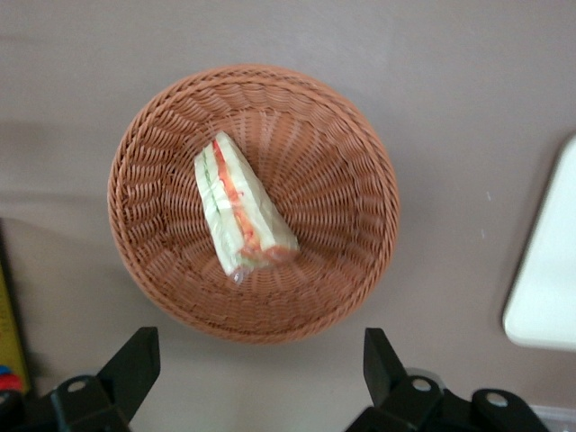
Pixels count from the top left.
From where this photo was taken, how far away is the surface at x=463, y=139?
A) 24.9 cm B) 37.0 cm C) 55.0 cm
B) 37.0 cm
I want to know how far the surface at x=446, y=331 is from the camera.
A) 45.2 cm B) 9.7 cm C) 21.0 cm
A) 45.2 cm
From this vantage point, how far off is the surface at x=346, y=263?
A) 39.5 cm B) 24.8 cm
A) 39.5 cm
